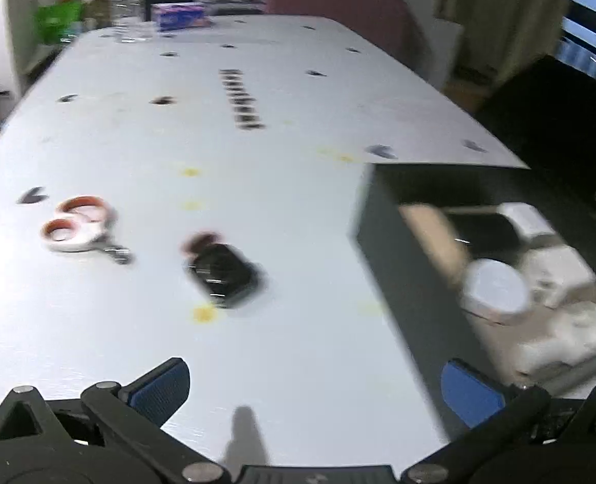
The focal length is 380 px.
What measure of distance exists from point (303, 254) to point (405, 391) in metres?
0.12

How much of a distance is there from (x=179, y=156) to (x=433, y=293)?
0.28 metres

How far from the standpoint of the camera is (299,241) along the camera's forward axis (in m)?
0.29

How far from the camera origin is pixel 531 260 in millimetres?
276

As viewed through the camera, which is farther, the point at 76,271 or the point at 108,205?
the point at 108,205

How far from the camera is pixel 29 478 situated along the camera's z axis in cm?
4.5

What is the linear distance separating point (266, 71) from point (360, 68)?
17.7 cm

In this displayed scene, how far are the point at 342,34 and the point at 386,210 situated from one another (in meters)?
0.78

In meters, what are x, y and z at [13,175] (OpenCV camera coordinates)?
(-0.310, -0.078, 0.325)

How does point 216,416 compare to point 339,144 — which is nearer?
point 216,416

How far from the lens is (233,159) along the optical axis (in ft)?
1.20

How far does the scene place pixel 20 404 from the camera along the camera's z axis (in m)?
0.07

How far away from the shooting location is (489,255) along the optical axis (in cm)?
27.3

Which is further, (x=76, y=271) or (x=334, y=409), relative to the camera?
(x=76, y=271)

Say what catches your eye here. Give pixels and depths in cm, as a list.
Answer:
- black watch (222, 276): 24.2 cm

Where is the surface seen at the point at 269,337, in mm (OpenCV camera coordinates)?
(-18, 58, 225)

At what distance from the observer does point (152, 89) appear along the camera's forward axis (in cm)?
48.8

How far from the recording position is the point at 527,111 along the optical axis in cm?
83.1
